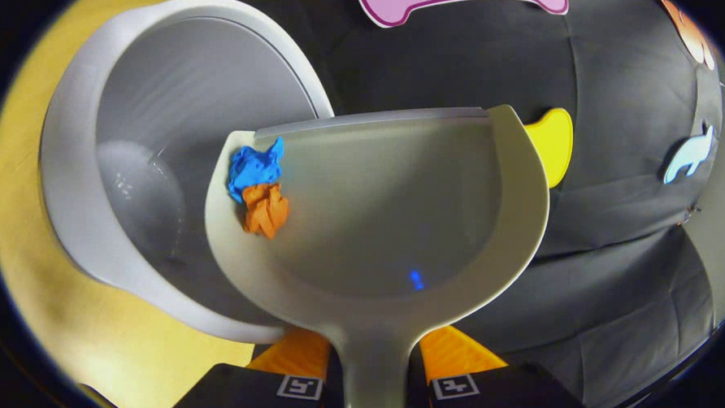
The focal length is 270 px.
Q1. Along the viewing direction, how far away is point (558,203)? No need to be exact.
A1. 31 centimetres

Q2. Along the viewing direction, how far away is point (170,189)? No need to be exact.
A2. 18 centimetres

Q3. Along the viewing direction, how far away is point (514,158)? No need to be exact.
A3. 13 centimetres

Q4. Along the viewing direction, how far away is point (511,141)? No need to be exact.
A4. 14 centimetres

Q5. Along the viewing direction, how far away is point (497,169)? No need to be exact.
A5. 15 centimetres

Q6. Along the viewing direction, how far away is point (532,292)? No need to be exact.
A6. 39 centimetres

